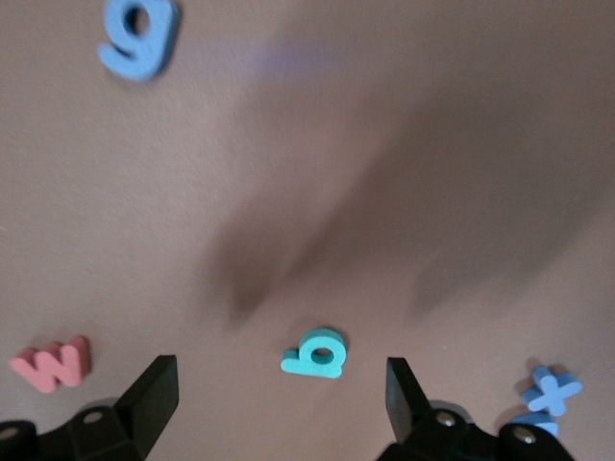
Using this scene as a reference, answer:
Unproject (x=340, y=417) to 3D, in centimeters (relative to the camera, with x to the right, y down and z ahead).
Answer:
(1.8, 10.7, 21.4)

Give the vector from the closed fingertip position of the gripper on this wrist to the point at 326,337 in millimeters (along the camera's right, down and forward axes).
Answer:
(19, -6, 25)

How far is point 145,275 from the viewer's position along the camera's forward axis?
0.610 feet

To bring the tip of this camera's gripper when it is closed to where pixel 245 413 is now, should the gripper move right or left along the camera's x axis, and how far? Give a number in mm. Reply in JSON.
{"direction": "left", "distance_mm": 26}

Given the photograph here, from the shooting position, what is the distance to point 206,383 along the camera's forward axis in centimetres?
20.6

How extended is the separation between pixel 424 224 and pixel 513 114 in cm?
6.2

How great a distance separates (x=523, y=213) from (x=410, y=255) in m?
0.057

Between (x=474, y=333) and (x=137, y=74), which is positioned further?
(x=474, y=333)

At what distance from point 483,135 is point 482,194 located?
0.027m

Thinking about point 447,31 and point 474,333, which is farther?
point 474,333

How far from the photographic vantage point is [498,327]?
197 millimetres

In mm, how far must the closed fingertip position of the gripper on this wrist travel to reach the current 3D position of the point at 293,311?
35

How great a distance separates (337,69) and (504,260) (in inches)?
4.83

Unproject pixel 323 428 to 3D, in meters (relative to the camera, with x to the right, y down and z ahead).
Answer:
(0.008, 0.115, 0.216)

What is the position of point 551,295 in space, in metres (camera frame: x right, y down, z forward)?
(0.125, 0.033, 0.191)

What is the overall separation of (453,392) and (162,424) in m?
0.155

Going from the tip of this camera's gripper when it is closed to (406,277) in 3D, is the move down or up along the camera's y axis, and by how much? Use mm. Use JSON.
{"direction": "up", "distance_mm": 37}

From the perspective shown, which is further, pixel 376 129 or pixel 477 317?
pixel 477 317

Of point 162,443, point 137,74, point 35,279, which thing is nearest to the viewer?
point 137,74

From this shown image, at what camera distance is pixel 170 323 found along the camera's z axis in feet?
0.638

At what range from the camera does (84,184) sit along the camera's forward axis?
0.172m

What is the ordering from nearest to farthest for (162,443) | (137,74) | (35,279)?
(137,74), (35,279), (162,443)

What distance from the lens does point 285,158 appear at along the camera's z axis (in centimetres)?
17.0

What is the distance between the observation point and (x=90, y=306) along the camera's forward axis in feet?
0.627

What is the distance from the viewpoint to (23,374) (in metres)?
0.195

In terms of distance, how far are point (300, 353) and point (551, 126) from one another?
0.525ft

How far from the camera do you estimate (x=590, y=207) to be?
177mm
